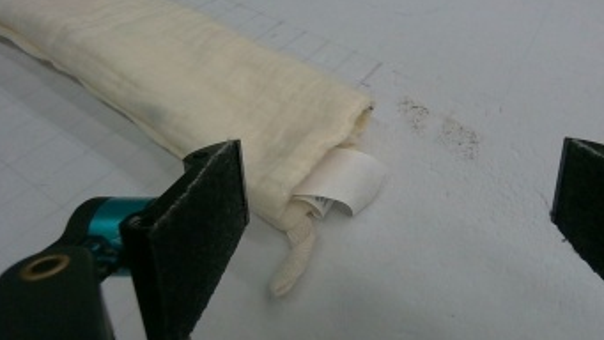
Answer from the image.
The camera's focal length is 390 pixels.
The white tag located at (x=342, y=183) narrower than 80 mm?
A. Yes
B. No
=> A
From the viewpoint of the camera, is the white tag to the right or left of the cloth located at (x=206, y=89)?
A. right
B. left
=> A
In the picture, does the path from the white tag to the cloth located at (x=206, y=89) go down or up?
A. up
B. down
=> A
